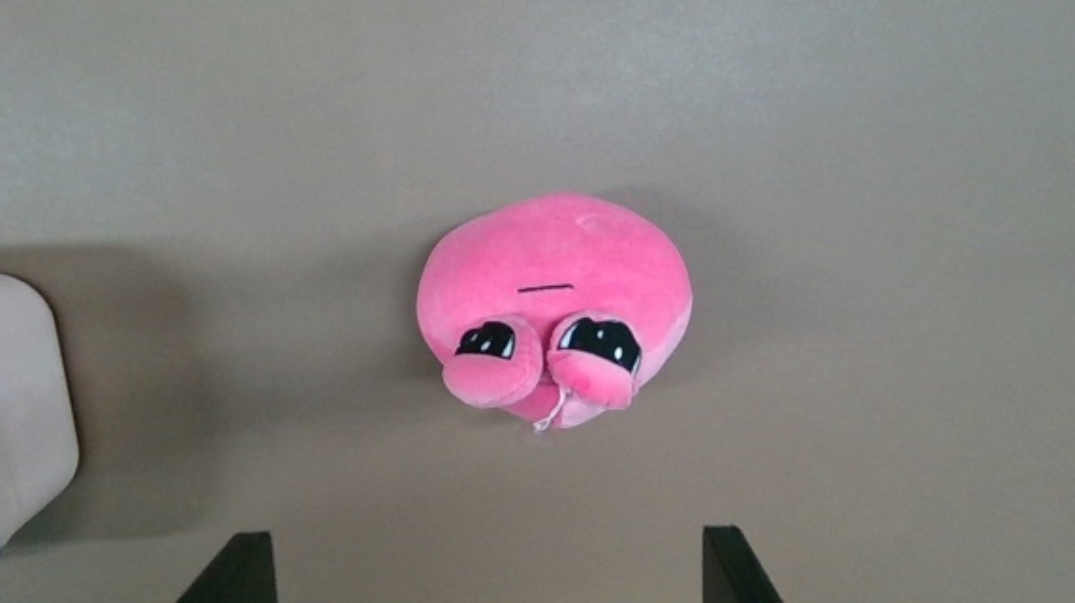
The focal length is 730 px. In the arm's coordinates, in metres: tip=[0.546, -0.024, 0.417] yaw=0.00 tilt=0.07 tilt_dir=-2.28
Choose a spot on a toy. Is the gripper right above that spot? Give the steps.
Toy: pixel (557, 297)
Going straight down, the gripper lands at: (538, 295)
Gap right in the image: about 0.011 m
Gap up in the image: about -0.002 m
Image right, in the arm's axes = (cos(yaw), sin(yaw)) = (cos(0.00), sin(0.00)) = (1.000, 0.000)
Image up, in the arm's axes = (-sin(yaw), cos(yaw)) = (0.000, 1.000)
Move = gap right * image right + gap up * image up = 0.011 * (1.000, 0.000) + (-0.002) * (0.000, 1.000) = (0.011, -0.002) m
New position = tip + move = (0.546, -0.024) + (0.011, -0.002) = (0.557, -0.026) m
Distance to move = sqrt(0.011^2 + (-0.002)^2) = 0.011 m
Lined up (within 0.02 m)? 0.011 < 0.02, so yes
